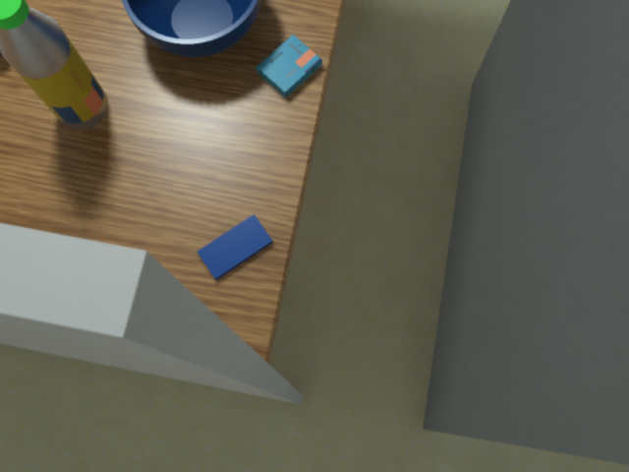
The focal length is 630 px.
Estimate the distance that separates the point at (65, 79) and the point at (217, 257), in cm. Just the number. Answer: 20.5
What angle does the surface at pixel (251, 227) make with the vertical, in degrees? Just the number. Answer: 90
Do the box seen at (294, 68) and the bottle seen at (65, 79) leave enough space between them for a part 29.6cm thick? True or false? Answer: false
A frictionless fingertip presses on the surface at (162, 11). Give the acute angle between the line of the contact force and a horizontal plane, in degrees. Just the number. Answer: 51
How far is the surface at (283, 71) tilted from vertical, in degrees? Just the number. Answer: 90
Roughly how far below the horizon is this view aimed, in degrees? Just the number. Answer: 74
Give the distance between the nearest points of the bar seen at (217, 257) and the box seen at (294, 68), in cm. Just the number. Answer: 12.7
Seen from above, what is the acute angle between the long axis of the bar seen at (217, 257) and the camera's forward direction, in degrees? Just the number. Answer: 57
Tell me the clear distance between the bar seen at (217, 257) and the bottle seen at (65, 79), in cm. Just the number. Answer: 17.2
